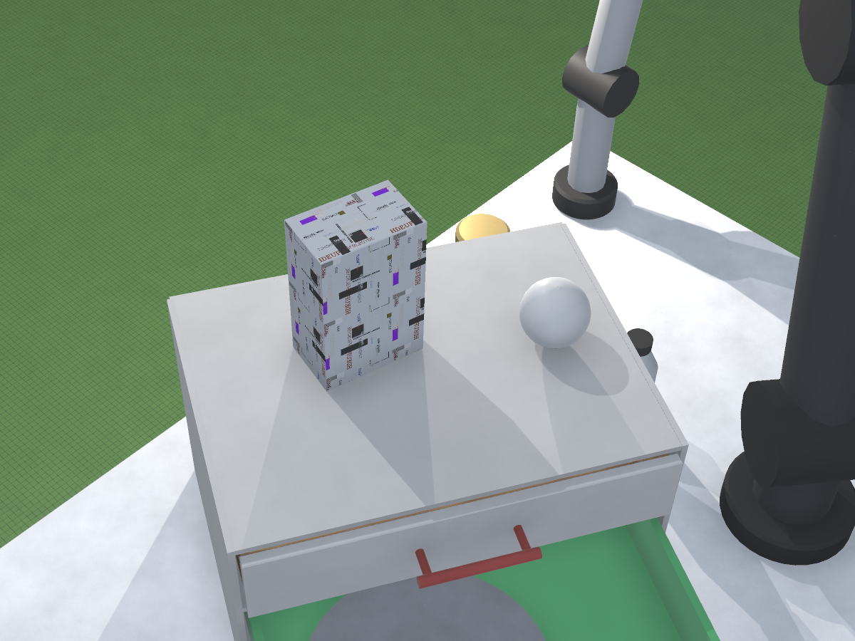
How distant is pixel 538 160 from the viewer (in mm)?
2986

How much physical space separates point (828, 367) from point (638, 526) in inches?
9.32

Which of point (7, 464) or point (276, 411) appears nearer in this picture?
point (276, 411)

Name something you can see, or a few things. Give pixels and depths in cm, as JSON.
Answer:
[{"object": "ball", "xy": [555, 313], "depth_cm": 121.3}]

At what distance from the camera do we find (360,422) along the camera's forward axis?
1192 mm

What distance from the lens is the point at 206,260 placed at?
2.74 metres

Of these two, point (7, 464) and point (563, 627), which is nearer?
point (563, 627)

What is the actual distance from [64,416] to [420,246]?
146.7cm

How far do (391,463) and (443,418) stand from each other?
6.9 centimetres

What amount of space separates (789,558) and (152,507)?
26.84 inches

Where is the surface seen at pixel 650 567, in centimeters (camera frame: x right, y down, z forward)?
(21.5, 23.8, 128.4)

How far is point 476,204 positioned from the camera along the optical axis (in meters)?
2.88

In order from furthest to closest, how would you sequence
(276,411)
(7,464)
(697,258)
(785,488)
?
(7,464), (697,258), (785,488), (276,411)

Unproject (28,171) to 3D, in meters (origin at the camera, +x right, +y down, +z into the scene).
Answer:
(-0.872, -0.326, 2.917)

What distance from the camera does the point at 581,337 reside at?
123.9cm

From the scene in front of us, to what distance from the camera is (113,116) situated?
305.8cm

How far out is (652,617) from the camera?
1259mm

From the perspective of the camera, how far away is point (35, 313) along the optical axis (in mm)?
2623
